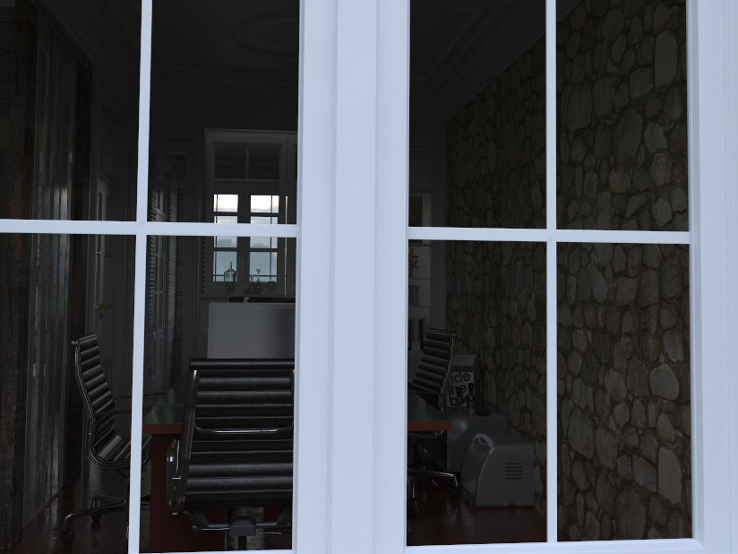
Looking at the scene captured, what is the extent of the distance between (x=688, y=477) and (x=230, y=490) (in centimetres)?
175

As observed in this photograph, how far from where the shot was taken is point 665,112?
3.20m

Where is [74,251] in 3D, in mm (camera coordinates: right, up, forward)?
(-1933, 169, 5184)

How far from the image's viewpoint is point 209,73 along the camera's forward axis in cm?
629

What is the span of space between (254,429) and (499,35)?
129 inches

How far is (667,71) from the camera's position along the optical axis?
320 cm

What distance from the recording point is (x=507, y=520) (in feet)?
14.8

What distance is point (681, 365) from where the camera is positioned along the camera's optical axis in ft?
10.2

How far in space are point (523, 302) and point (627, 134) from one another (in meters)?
1.67

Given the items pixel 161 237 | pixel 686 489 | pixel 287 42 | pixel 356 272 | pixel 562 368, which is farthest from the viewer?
pixel 161 237

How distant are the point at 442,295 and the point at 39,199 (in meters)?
7.86

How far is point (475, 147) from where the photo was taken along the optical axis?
243 inches

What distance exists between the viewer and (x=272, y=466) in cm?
316

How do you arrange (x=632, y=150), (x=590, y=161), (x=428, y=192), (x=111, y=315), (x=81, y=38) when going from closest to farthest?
1. (x=632, y=150)
2. (x=590, y=161)
3. (x=81, y=38)
4. (x=111, y=315)
5. (x=428, y=192)

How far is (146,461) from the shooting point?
3.93 meters

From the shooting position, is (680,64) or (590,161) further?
(590,161)

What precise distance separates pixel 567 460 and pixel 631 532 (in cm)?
76

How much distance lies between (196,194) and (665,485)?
4759 millimetres

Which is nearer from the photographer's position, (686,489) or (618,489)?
(686,489)

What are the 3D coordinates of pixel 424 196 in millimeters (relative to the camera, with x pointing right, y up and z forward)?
(582, 836, 8234)

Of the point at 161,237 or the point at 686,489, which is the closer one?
the point at 686,489

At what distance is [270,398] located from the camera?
3073mm

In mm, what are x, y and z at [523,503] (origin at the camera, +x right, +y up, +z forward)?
(911, -1332, 4757)
